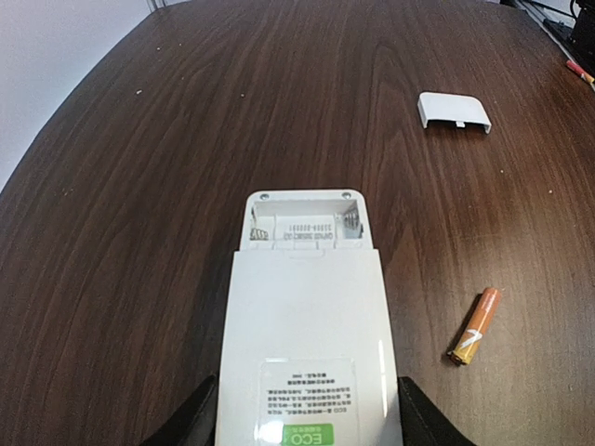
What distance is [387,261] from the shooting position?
0.168m

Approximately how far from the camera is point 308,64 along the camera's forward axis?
273 millimetres

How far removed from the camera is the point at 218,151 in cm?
22.3

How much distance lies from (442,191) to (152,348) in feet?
0.656

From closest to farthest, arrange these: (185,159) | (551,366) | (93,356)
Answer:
(551,366) < (93,356) < (185,159)

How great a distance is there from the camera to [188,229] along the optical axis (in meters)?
0.191

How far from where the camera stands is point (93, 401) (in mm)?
138

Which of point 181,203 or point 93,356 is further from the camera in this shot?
point 181,203

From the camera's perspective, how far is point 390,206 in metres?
0.185

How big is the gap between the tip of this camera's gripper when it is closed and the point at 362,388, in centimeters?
2.0

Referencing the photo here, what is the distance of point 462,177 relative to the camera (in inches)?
7.54

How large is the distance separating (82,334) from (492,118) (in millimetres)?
347

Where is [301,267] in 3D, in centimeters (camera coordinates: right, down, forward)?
(-0.1, 1.2, 10.8)

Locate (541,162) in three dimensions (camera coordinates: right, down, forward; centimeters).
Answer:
(18.5, -5.5, 19.3)

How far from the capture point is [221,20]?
365 mm

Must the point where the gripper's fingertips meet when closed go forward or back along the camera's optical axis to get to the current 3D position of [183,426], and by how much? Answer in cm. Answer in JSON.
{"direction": "back", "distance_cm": 3.0}

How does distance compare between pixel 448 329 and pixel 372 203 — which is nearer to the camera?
pixel 448 329

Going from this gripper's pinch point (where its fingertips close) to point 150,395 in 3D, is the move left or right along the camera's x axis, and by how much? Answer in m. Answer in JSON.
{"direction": "left", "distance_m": 0.086}

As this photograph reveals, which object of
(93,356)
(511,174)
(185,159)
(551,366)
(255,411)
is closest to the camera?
(255,411)

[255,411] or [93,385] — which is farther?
[93,385]

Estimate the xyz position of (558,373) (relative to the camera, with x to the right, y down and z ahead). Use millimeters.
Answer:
(140, 79, 122)

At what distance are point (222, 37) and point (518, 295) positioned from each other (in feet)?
1.320

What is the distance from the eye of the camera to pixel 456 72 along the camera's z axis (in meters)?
0.255

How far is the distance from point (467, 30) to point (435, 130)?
0.231 meters

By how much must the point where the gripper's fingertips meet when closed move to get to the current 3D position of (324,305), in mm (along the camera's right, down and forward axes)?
(5, -29, 6)

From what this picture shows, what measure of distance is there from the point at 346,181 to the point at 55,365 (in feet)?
0.762

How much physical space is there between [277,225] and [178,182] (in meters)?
0.116
